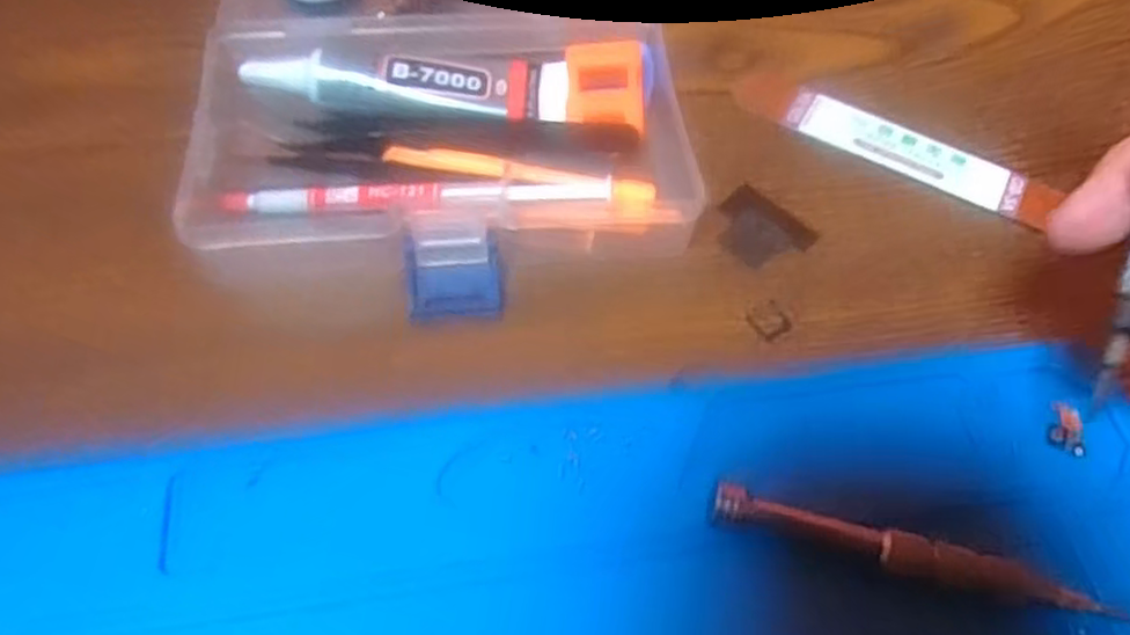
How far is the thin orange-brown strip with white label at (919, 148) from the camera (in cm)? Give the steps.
Edge pixels: (740, 83), (1052, 212)
True size ≈ 11.3 cm
Size in the image = sqrt((1052 - 740)^2 + (212 - 83)^2) = 338 px
Focal length ≈ 810 px
Depth = focal length * true size / size in the image = 810 * 11.3 / 338 = 27.1 cm
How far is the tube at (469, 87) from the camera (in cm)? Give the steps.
Edge pixels: (238, 64), (648, 95)
True size ≈ 13.4 cm
Size in the image = sqrt((648 - 238)^2 + (95 - 64)^2) = 411 px
Depth = focal length * true size / size in the image = 810 * 13.4 / 411 = 26.4 cm
